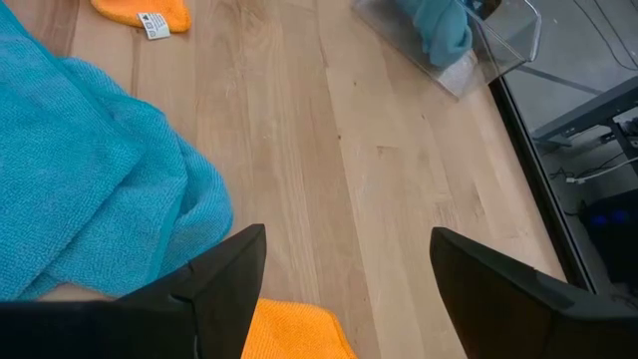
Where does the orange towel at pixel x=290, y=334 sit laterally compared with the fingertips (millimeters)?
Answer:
It's 31 mm to the left.
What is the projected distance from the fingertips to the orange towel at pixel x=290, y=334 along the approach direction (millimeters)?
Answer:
76 mm forward.
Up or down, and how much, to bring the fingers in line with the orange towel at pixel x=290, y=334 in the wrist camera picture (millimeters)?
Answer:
Around 122 mm down, I think.
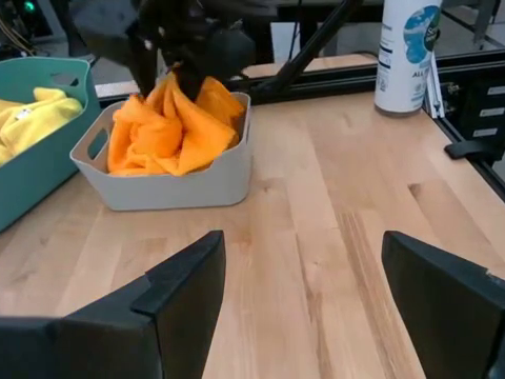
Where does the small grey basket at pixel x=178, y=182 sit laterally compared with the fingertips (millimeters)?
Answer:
It's 117 mm to the left.
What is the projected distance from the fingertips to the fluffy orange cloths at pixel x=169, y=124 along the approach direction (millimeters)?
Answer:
273 mm forward.
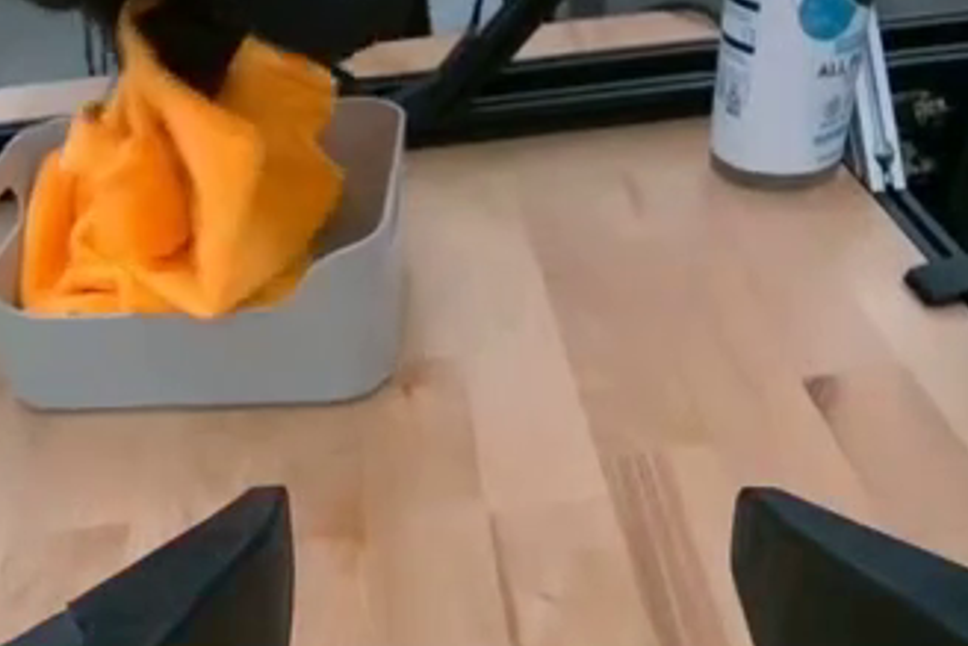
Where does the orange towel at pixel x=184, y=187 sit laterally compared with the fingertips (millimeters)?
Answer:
It's 108 mm to the left.
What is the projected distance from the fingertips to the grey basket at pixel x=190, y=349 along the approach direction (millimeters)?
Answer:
282 mm forward.
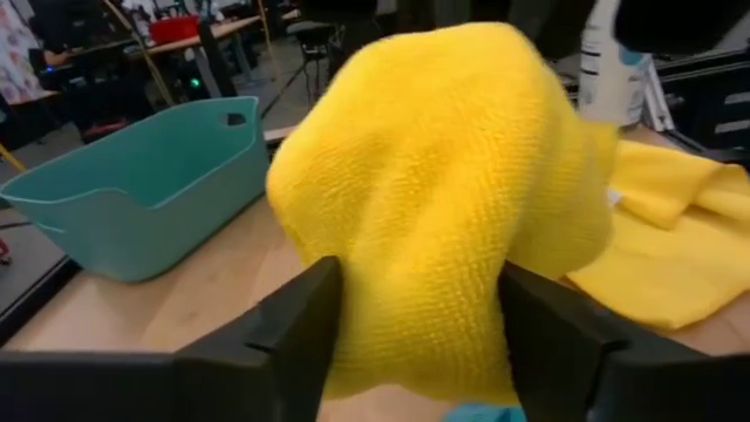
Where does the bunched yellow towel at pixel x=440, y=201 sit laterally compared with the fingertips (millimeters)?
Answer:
It's 5 mm to the right.
